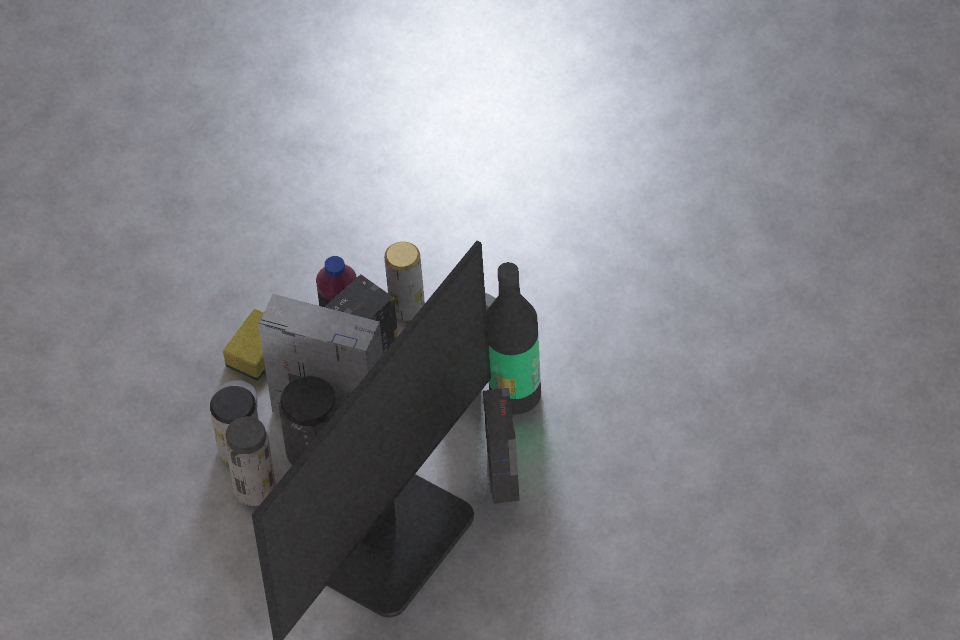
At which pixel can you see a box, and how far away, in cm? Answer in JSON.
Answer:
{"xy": [501, 445], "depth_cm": 499.9}

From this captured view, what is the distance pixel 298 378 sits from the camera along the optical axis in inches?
200.67

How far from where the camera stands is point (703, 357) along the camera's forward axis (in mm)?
5253

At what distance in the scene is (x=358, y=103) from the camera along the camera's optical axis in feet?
18.256

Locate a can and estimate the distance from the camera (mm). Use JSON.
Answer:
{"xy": [404, 279], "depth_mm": 5226}

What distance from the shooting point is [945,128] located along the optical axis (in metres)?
5.486

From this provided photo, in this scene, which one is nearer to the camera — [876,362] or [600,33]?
[876,362]

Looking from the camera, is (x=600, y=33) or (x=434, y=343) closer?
(x=434, y=343)

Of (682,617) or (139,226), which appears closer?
(682,617)

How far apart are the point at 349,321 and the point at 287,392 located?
0.141 m

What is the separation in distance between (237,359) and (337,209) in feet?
1.093

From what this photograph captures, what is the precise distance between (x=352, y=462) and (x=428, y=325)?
0.697ft

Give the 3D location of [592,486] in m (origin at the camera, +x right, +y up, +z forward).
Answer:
(0.162, -0.239, 5.128)

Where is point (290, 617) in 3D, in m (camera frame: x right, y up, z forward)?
(-0.260, -0.407, 4.883)

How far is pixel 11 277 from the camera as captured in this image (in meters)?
5.394

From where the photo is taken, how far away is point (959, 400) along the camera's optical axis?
17.024ft

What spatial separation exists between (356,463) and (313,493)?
0.106 meters

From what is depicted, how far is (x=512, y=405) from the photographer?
5.188 m

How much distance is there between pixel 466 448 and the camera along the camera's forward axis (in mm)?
5176
